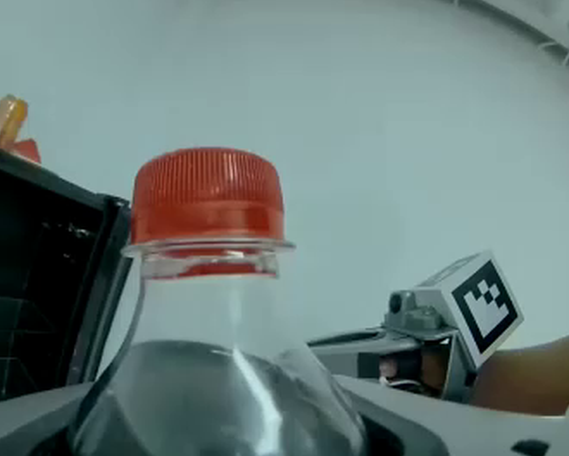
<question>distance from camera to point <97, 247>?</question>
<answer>Approx. 55.3 cm</answer>
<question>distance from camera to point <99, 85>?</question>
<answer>Approx. 83.6 cm</answer>
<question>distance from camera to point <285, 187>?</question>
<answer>Approx. 88.7 cm</answer>
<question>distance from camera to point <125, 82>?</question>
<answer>Approx. 95.4 cm</answer>
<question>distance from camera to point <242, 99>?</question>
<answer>Approx. 99.3 cm</answer>
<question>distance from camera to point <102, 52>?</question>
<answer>Approx. 80.6 cm</answer>
